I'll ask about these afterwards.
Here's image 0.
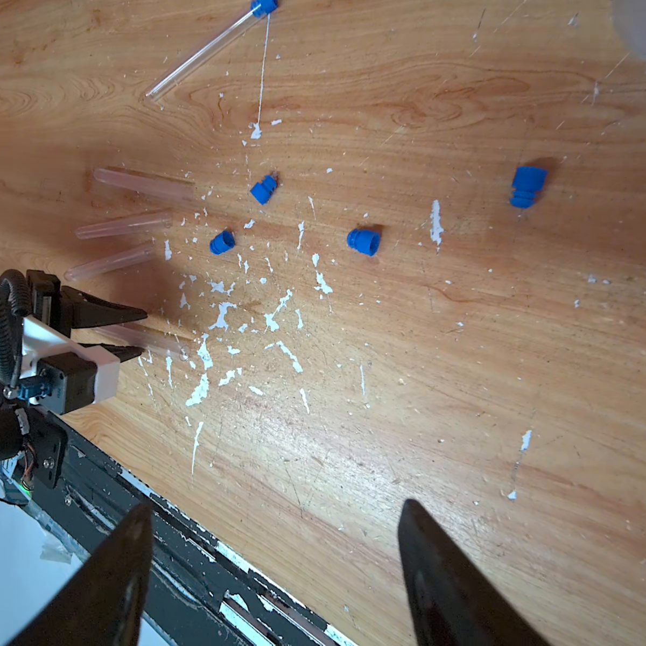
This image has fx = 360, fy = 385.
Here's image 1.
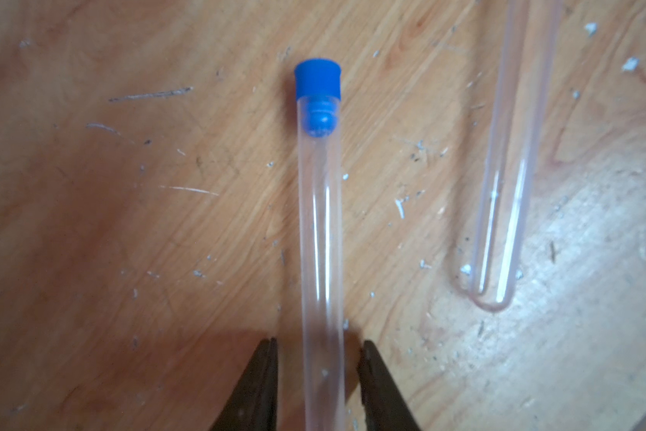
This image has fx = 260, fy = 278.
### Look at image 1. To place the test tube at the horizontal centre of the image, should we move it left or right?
left

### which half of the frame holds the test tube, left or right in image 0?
left

